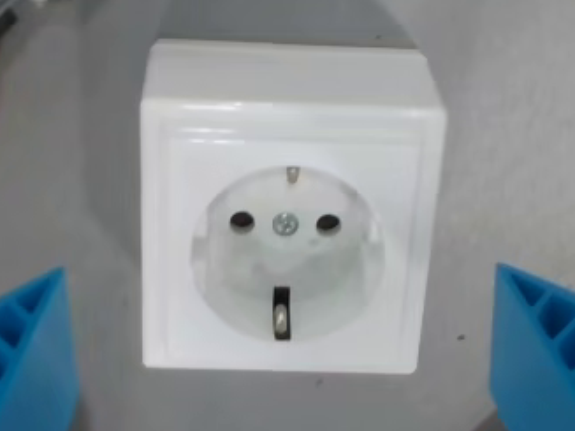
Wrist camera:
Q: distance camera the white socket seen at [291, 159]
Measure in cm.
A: 21 cm
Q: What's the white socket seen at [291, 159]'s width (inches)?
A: 2 in
